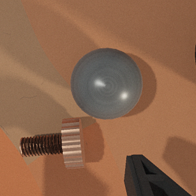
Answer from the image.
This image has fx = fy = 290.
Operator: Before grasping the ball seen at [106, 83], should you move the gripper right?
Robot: yes
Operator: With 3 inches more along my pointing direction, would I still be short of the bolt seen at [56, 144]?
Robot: no
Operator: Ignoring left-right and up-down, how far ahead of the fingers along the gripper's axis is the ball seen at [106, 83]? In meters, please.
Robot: ~0.034 meters
